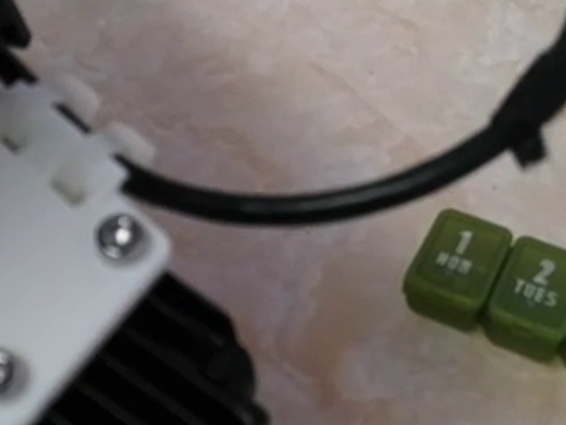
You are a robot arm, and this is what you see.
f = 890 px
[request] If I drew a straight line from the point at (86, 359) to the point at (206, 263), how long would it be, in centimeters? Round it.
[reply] 22
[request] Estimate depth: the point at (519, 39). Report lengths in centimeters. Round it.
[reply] 45
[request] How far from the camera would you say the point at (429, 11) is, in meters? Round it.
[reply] 0.46
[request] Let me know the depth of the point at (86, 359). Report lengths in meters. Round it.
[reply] 0.11
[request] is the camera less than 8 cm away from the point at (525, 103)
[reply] No.
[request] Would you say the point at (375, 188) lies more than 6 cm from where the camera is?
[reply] Yes.
